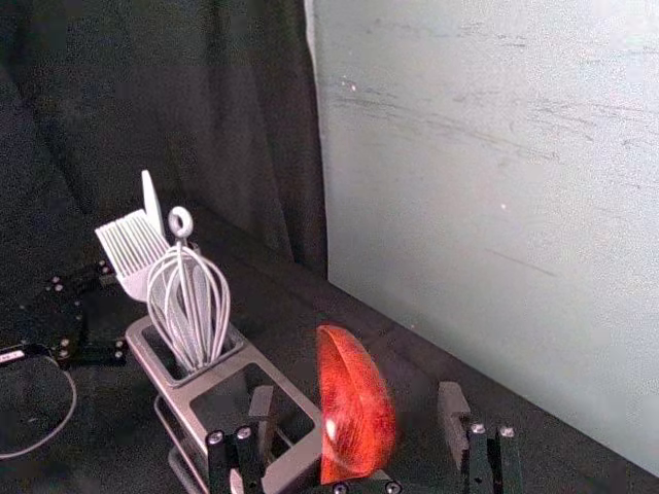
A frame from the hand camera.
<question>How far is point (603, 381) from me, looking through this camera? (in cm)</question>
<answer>66.2 centimeters.</answer>
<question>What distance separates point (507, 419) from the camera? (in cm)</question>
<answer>39.2 centimeters.</answer>
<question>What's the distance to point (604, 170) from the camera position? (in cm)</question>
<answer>52.9 centimeters.</answer>
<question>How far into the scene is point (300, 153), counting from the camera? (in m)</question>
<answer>0.849 meters.</answer>
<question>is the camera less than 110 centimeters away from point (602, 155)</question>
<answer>Yep.</answer>
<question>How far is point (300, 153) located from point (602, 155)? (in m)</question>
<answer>0.534 meters.</answer>
